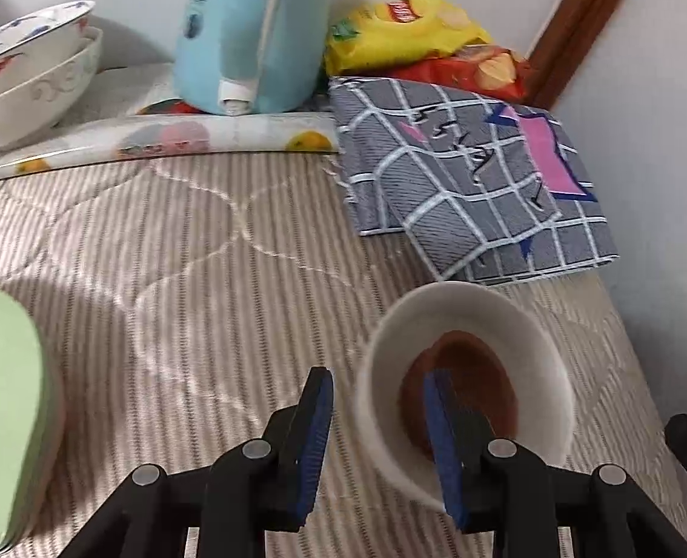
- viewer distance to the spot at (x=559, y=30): 38.9 cm
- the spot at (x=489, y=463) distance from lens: 6.8 cm
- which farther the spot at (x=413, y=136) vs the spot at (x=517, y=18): the spot at (x=517, y=18)
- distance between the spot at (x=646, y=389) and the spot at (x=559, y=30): 49.9 cm
